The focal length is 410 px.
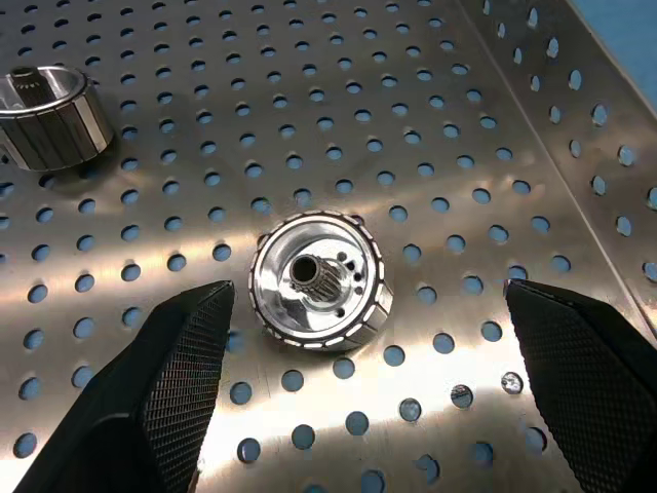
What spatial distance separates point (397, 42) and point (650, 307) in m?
0.175

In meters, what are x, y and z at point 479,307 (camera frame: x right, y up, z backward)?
(0.063, -0.025, -0.161)

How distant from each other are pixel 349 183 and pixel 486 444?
0.118 m

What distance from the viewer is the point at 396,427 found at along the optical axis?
0.145 metres

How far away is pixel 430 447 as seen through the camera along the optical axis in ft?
0.464

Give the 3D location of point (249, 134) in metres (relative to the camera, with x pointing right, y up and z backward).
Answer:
(-0.036, 0.056, -0.205)

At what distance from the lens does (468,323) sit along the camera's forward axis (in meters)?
0.158

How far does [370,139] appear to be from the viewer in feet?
0.653

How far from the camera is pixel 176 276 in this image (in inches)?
6.73

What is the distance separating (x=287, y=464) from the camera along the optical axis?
14.1 cm

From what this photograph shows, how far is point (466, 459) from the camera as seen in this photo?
5.49 inches

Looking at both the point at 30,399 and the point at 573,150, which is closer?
the point at 30,399

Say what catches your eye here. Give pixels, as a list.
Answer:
- metal roller (317, 279)

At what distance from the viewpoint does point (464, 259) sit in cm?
17.0

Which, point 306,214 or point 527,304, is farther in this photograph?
point 306,214

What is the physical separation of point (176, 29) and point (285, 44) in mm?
68

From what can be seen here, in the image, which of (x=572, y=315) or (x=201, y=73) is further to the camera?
(x=201, y=73)

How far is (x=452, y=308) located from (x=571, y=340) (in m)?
0.086
